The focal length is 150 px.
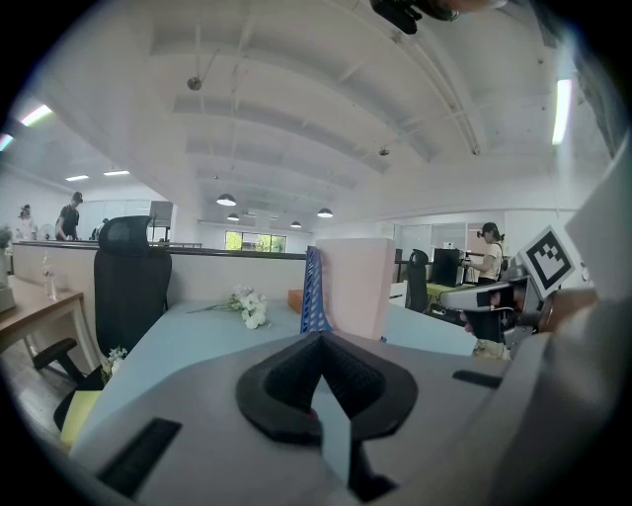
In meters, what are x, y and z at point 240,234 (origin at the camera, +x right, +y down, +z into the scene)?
(-3.010, -0.753, 5.342)

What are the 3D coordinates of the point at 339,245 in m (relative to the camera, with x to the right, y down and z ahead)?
(0.050, -0.021, 0.358)

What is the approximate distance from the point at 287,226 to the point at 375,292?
603.7 cm

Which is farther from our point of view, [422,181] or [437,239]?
[437,239]

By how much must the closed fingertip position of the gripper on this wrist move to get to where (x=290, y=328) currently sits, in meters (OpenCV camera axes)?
(-0.110, 0.221, 0.401)

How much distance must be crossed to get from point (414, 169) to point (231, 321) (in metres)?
4.404

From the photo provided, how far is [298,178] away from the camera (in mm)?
4396

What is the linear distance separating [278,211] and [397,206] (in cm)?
433.5

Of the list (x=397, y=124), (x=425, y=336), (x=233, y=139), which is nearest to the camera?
(x=425, y=336)

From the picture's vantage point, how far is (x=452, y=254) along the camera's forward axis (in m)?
1.528

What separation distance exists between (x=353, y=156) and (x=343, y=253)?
12.804 feet

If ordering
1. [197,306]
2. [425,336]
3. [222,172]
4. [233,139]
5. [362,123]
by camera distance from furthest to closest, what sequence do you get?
[222,172] → [233,139] → [362,123] → [197,306] → [425,336]

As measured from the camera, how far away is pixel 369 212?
4311 millimetres

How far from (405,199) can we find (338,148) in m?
2.056

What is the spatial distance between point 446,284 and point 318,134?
3679 millimetres

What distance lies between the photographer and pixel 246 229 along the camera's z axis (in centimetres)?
535.5

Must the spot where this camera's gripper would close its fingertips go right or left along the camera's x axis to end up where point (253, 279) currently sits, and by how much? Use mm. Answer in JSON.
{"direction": "left", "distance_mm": 349}

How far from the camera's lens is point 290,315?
2.037ft

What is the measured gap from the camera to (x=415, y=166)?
3.007m

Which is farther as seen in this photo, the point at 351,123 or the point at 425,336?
the point at 351,123

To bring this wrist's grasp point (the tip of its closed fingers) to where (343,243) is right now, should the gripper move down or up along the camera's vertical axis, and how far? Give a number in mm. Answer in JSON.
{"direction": "up", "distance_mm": 78}

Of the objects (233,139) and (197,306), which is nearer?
(197,306)

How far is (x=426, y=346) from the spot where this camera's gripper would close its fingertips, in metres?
0.539

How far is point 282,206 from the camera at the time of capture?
574.4 centimetres

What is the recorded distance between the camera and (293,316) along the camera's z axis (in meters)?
0.618

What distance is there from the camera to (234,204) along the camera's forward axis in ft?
11.248

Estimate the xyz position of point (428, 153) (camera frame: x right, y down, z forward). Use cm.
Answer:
(246.3, -226.7, 252.8)
